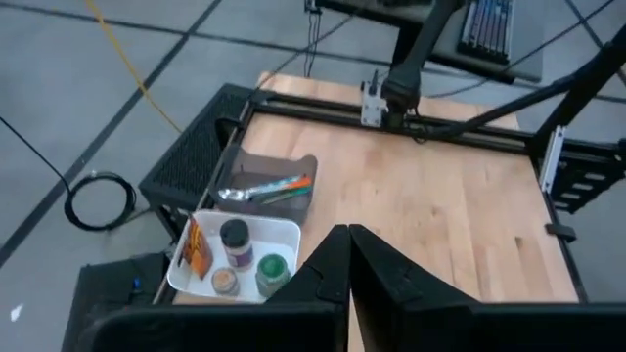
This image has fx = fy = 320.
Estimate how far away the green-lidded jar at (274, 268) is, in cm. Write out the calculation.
Real size: about 5.8 cm
Edges: (257, 284), (285, 260)
Apparent size = sqrt((285 - 257)^2 + (284 - 260)^2) = 37 px
Depth = focal length * real size / apparent size = 320 * 5.8 / 37 = 50.2 cm
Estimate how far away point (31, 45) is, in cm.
245.3
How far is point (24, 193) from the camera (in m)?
1.61
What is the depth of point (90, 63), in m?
2.36
